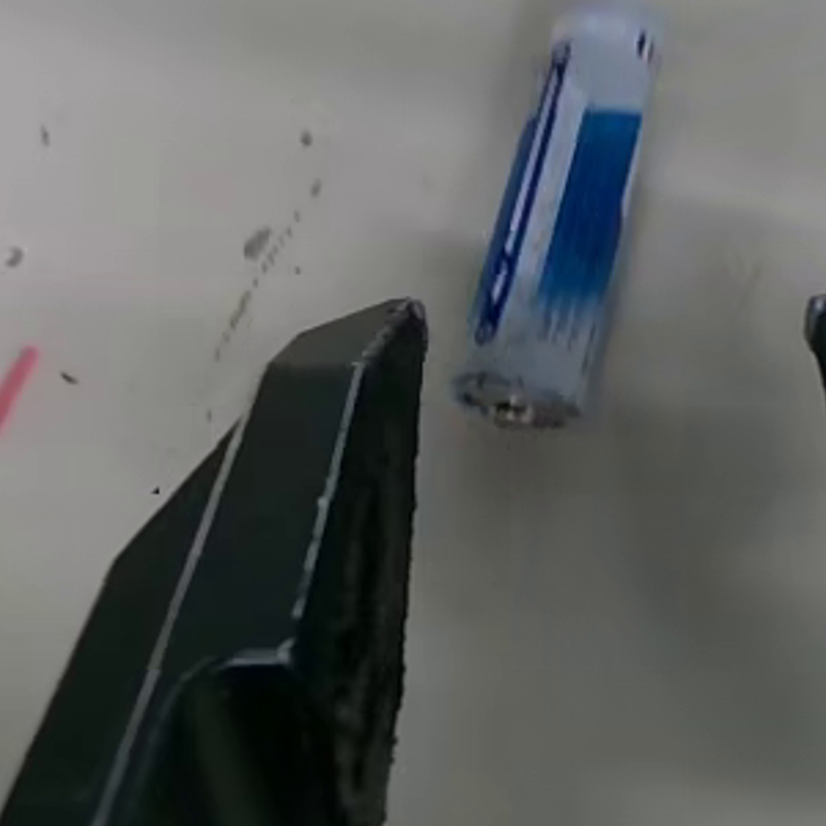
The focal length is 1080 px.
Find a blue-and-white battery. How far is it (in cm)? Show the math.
Pixel: (539, 327)
Edges: (502, 199), (622, 228)
Span in the image = sqrt((622 - 502)^2 + (228 - 199)^2) = 123 px
True span ≈ 1.4 cm
Distance from the camera = focal length * true span / span in the image = 1080 * 1.4 / 123 = 12.3 cm
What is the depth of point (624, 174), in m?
0.12
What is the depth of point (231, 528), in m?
0.06
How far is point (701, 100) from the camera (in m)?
0.13
